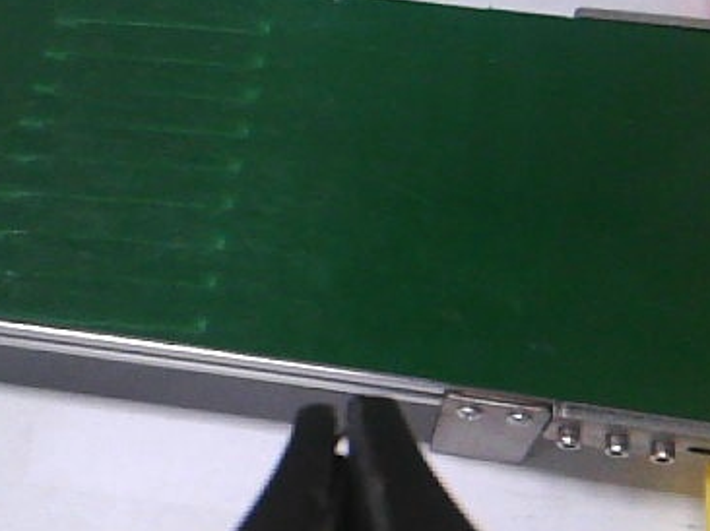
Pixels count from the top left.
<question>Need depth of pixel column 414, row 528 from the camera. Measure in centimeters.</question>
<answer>8.5 cm</answer>
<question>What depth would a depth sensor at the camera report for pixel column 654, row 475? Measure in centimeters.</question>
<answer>35.5 cm</answer>
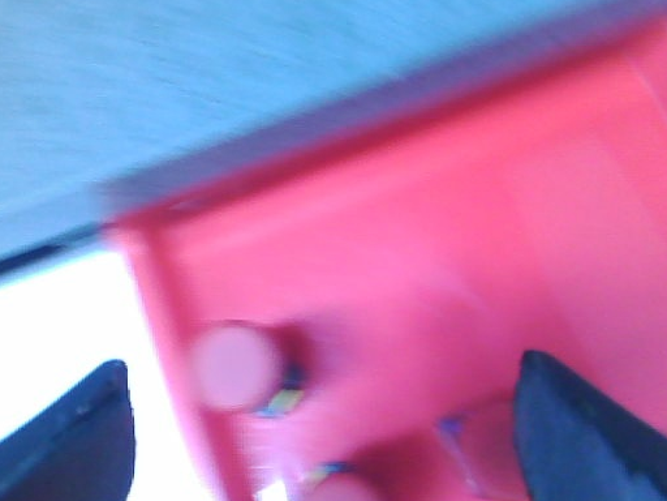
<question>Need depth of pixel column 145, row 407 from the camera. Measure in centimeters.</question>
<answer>33.8 cm</answer>
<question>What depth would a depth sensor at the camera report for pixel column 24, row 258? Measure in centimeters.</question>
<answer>36.0 cm</answer>
